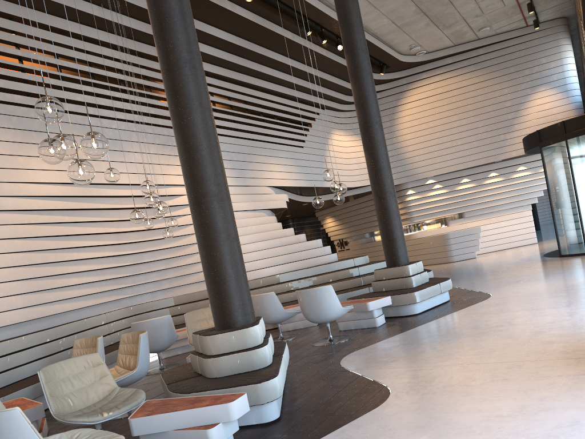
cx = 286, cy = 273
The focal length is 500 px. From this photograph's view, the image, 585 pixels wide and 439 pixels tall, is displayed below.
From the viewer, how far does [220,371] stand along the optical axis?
13.6ft

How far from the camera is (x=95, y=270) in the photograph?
815 cm

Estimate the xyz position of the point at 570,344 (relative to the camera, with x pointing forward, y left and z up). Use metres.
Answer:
(4.30, -2.42, -0.60)

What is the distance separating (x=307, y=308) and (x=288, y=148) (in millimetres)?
7099

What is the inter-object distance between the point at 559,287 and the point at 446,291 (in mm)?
1579

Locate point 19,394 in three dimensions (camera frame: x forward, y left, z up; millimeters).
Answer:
(5610, 2973, -1337)

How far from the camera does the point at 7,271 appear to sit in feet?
20.9

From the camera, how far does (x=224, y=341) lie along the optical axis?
4.20 metres

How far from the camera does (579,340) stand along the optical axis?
4363 millimetres

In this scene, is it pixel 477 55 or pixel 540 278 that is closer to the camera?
pixel 540 278

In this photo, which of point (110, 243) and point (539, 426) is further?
point (110, 243)

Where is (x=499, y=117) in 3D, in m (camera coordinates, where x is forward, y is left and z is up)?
(14.60, -6.17, 4.53)

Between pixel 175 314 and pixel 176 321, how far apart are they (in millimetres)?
140

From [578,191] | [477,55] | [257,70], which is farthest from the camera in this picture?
[477,55]

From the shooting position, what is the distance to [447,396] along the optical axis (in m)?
3.64

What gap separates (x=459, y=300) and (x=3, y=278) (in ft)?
21.3

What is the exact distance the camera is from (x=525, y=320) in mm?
5573

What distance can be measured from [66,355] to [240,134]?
6.05 metres

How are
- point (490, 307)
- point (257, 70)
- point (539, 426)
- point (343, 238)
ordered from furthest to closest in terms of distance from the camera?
point (343, 238) > point (257, 70) > point (490, 307) > point (539, 426)

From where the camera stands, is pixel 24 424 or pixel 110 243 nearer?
pixel 24 424

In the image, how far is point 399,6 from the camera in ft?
36.6

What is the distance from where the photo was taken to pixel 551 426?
2821 mm

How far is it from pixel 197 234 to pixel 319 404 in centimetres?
178
